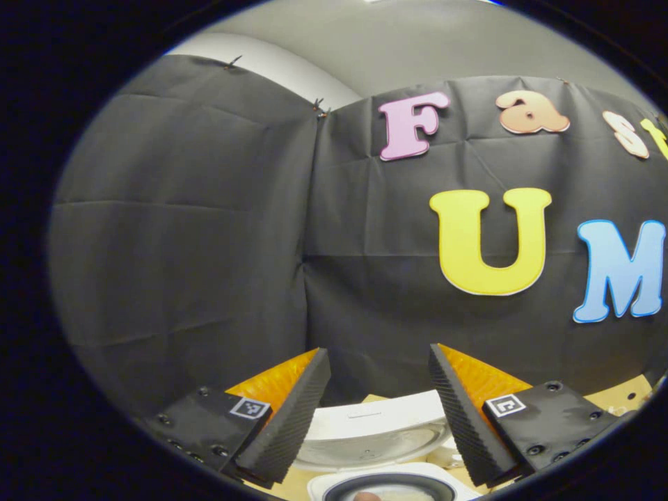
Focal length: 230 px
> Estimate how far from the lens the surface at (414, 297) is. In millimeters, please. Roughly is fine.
601
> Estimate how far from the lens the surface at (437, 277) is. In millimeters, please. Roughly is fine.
565
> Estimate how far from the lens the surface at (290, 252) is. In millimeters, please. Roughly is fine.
818
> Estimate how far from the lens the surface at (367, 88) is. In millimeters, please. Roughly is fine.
1863
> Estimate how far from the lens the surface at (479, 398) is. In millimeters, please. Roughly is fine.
61
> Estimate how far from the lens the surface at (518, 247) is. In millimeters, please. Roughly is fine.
438
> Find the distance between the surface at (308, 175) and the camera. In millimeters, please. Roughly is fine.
885
